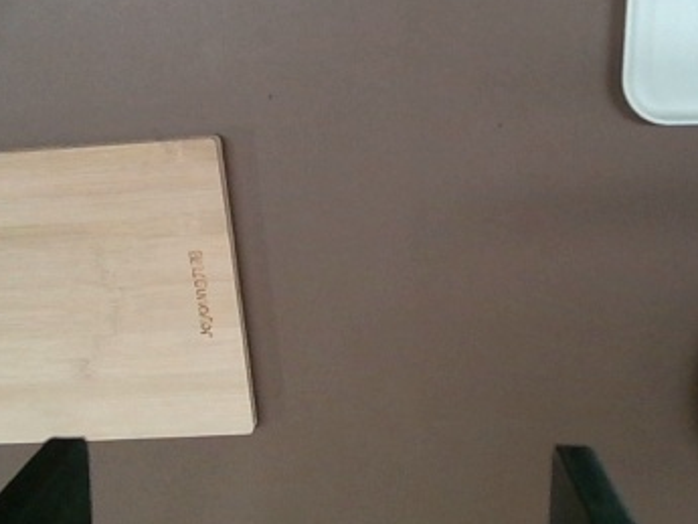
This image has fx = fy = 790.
Along the viewing direction, how far away is the spot at column 500, row 312 (inches)?
=> 23.9
Depth to the spot at column 114, row 262, please. Measure in inches.
=> 23.6
Please tell me the depth of the spot at column 37, row 191 as seen from the camera. Measure in inches.
=> 23.0
From this vantage point, how far off is the spot at column 55, row 140 (inches)?
=> 22.9
